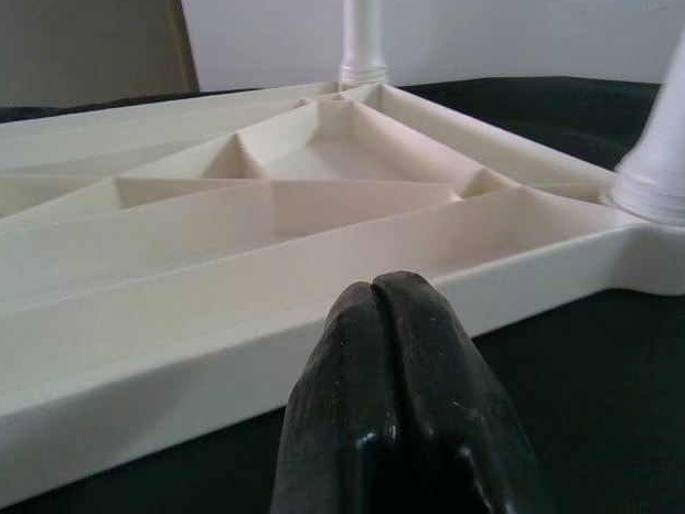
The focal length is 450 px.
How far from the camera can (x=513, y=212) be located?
0.218 m

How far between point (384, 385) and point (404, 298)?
1.9 centimetres

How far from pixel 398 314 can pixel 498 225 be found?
16.0cm

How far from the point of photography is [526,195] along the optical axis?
217mm

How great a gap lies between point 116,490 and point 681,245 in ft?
0.703

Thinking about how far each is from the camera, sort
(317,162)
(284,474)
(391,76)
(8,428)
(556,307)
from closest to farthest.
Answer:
1. (284,474)
2. (8,428)
3. (556,307)
4. (317,162)
5. (391,76)

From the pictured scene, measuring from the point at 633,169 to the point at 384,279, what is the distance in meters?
0.152

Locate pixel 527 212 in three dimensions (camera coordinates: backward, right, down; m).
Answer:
(-0.217, 0.090, -0.022)

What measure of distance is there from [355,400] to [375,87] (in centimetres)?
37.1

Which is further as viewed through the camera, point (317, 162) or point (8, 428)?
point (317, 162)

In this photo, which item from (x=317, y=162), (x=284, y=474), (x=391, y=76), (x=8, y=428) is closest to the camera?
(x=284, y=474)

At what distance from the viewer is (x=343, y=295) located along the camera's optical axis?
0.087 meters

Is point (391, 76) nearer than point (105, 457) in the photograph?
No

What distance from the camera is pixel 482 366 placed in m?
0.066

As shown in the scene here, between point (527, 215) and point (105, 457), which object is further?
point (527, 215)

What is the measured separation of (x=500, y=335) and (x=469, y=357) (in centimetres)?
11.8

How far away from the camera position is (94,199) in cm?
22.5

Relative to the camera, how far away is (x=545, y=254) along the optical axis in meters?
0.168

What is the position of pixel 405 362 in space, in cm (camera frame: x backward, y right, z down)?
(-6.3, 0.9, 1.5)

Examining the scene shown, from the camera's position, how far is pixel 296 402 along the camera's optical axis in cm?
6.4

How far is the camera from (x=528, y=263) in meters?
0.167

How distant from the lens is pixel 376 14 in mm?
399

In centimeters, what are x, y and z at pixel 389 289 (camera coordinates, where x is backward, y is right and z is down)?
(-8.0, 0.8, 0.6)
